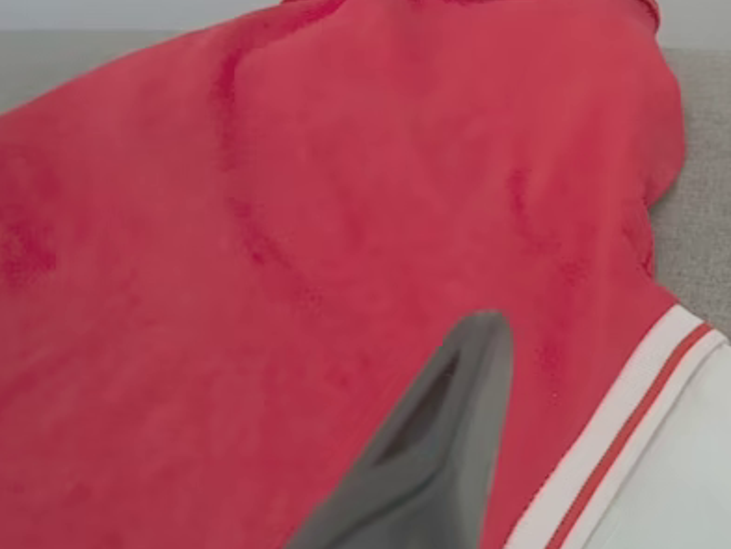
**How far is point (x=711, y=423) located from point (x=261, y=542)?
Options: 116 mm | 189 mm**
116 mm

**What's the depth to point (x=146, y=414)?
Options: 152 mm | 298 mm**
298 mm

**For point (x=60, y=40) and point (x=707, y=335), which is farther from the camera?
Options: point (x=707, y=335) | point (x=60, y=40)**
point (x=60, y=40)

